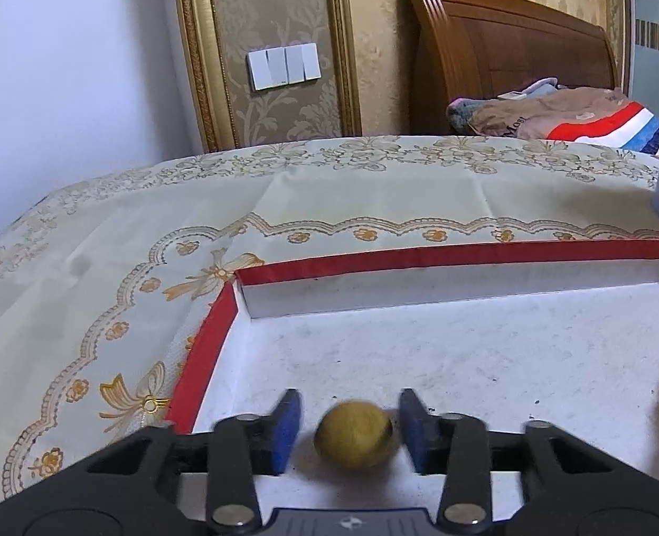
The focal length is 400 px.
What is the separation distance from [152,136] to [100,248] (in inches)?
21.42

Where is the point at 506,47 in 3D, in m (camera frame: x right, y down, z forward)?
(0.599, -0.789, 1.131)

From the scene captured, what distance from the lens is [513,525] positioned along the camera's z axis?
0.050 m

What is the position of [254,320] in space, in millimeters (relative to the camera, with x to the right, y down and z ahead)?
(-44, 30, 229)

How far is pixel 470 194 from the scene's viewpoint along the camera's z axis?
35.2 centimetres

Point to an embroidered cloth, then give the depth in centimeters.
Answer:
(90, 269), 31.8 centimeters

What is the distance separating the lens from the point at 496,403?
0.162 m

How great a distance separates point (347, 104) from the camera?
947 mm

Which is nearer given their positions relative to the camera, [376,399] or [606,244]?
[376,399]

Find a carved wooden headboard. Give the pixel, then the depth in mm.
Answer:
(507, 53), 1143 mm

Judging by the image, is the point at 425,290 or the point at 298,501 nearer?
the point at 298,501

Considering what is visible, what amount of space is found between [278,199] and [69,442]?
0.278 meters

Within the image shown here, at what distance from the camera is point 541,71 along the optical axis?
1281mm

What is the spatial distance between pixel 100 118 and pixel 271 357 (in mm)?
765

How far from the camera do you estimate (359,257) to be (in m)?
0.215

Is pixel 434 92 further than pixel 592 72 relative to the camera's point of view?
No

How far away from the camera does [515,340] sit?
0.191 m

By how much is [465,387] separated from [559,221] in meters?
0.207

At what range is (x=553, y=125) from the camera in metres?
0.865
